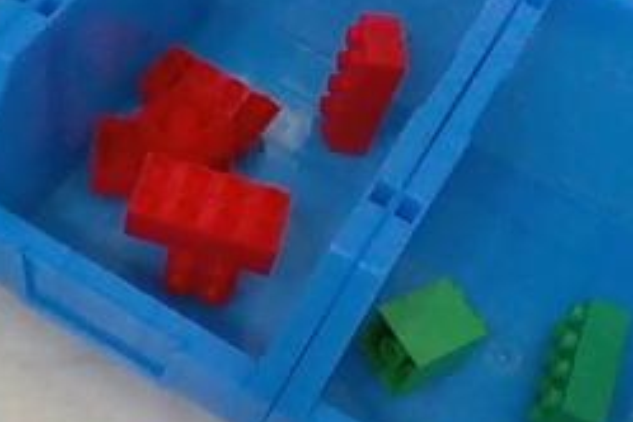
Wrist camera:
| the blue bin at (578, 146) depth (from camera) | 48.4 cm |
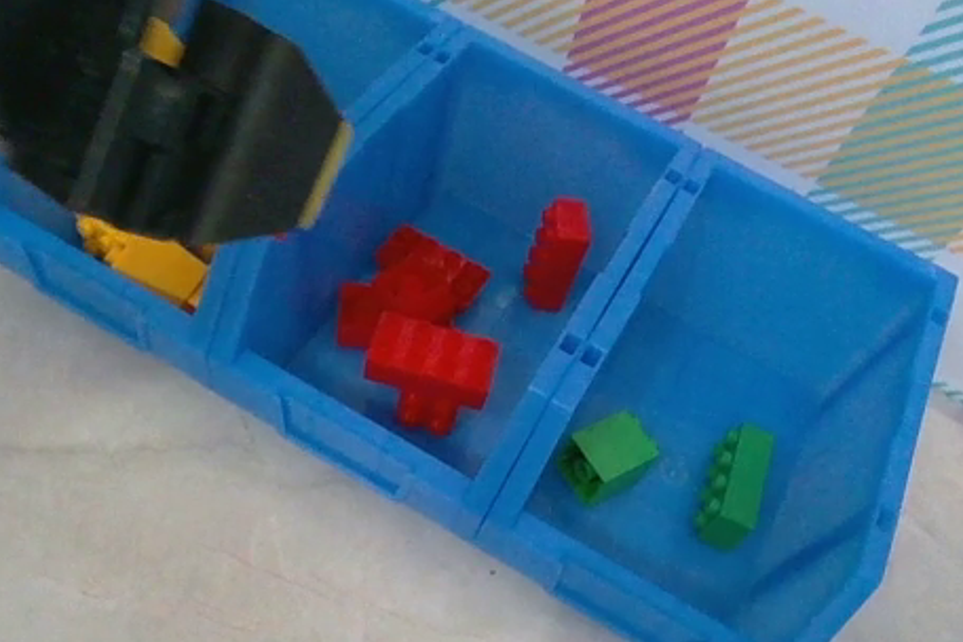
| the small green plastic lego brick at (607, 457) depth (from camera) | 43.3 cm |
